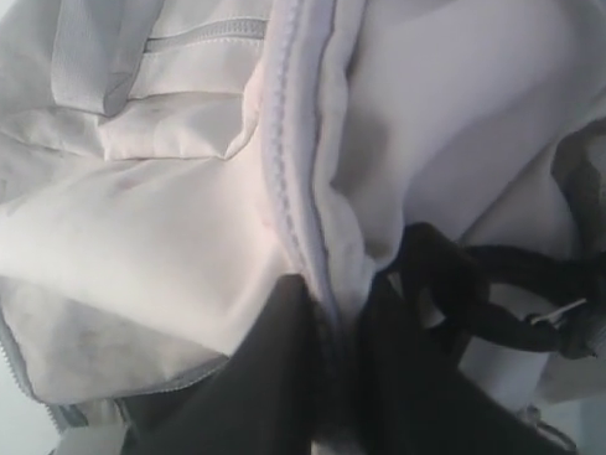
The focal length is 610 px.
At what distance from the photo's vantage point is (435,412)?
74 millimetres

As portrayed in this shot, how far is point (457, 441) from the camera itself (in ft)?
0.221

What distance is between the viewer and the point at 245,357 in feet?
0.294

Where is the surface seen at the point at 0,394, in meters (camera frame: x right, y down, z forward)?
(-0.270, 0.148, 0.573)

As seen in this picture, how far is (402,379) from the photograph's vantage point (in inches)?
3.23

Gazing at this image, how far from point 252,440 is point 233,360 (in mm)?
21

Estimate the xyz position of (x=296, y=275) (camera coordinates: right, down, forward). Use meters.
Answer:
(-0.001, 0.009, 0.113)

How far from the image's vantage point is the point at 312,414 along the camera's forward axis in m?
0.104

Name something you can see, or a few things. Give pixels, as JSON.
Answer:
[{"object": "black clip", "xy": [503, 288]}]

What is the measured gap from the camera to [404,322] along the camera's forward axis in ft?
0.318

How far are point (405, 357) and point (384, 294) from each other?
0.069 ft

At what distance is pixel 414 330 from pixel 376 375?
0.011m

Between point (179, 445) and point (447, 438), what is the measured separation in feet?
0.096

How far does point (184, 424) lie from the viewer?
75 millimetres

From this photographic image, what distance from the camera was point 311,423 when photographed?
10.4 centimetres
